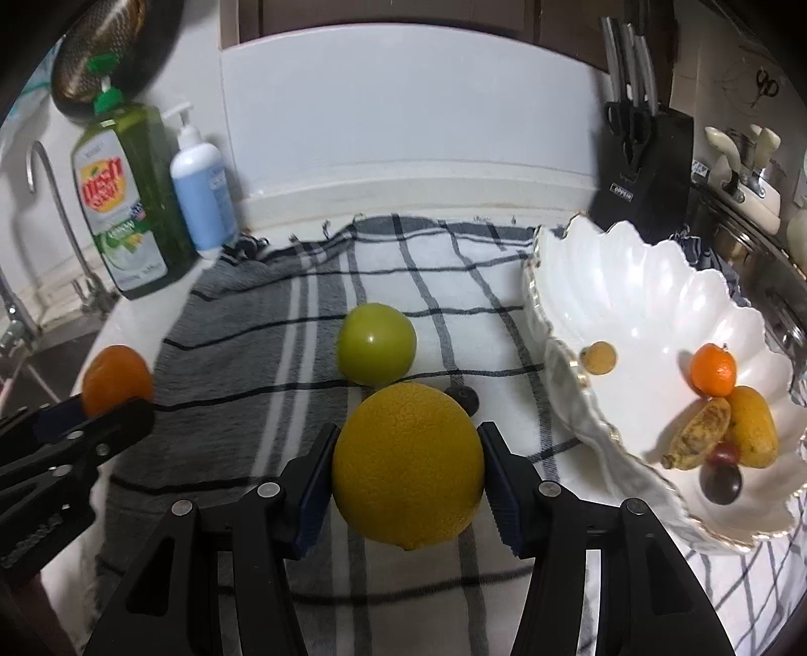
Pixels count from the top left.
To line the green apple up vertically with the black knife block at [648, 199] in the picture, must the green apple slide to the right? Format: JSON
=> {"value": "yes"}
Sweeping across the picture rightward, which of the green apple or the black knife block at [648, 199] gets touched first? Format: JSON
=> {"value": "the green apple"}
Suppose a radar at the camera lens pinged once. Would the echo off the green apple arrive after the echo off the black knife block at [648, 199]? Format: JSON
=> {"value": "no"}
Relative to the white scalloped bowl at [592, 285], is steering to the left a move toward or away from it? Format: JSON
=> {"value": "away from"}
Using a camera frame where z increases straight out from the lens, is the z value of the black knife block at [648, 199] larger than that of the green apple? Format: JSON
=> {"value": "yes"}
